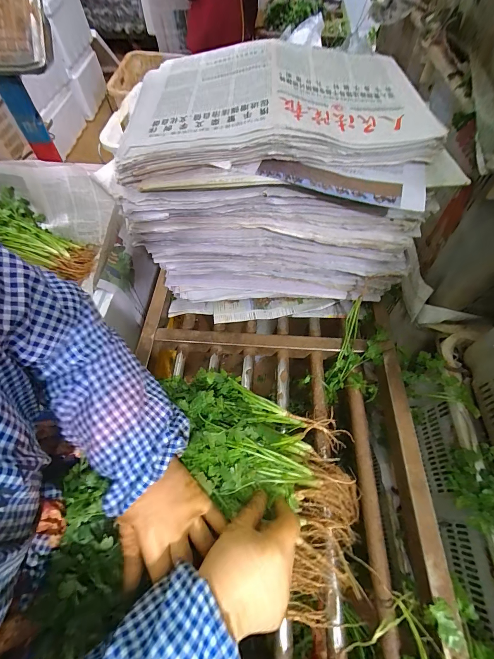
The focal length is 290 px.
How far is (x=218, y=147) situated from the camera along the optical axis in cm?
35.4

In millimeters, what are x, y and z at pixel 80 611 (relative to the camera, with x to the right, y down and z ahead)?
(-176, 297, 305)

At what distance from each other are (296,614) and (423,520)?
19.2cm

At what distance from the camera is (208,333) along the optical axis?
1.710 feet

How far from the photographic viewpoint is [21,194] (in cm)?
72.2

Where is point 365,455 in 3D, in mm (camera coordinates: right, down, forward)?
(172, 182, 419)

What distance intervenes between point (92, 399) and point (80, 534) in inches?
6.69

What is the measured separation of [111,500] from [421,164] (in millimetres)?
532

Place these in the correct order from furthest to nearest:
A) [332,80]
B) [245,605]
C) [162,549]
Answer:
1. [332,80]
2. [162,549]
3. [245,605]

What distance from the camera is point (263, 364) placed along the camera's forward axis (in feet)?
4.706

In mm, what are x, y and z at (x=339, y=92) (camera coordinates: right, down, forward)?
(135, -345, 422)

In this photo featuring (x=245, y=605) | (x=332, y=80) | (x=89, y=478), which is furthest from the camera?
(x=332, y=80)

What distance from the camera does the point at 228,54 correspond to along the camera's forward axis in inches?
18.94

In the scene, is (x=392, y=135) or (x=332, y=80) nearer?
(x=392, y=135)

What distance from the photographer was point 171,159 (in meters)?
0.351

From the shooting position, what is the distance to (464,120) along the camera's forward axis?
51.3 centimetres

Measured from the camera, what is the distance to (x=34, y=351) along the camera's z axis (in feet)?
0.874

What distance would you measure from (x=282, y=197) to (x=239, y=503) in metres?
0.383

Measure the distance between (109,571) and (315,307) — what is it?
18.72 inches

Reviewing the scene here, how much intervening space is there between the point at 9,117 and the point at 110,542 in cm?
182.2

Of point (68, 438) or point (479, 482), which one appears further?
point (479, 482)

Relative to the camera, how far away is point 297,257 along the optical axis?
17.42 inches

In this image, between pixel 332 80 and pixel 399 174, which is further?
pixel 332 80
